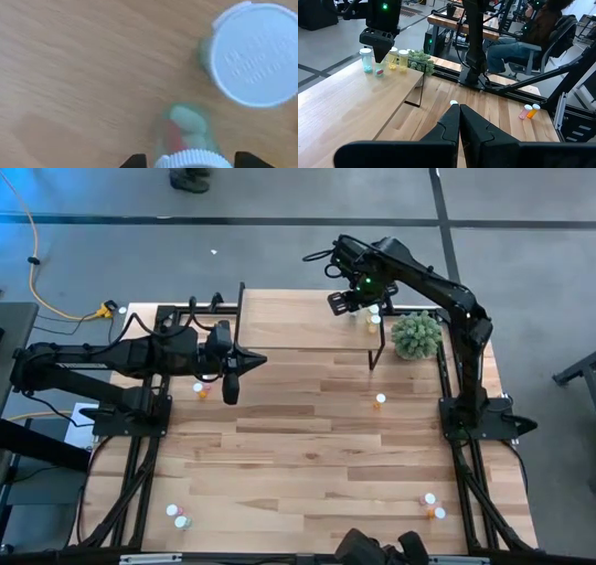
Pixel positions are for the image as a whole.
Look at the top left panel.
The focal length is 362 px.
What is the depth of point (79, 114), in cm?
15.4
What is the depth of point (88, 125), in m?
0.154
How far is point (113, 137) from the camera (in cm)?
15.5
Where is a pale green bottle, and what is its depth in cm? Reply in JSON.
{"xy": [261, 53], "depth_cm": 8.8}
